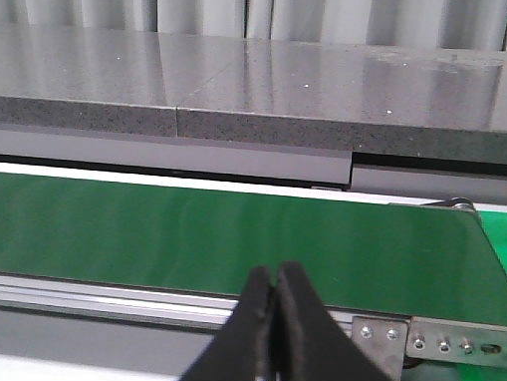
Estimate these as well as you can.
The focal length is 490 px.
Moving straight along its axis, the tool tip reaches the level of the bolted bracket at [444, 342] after 14.7cm.
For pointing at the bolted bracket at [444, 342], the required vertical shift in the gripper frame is down.
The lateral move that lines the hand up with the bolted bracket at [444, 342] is 10.2cm to the right.
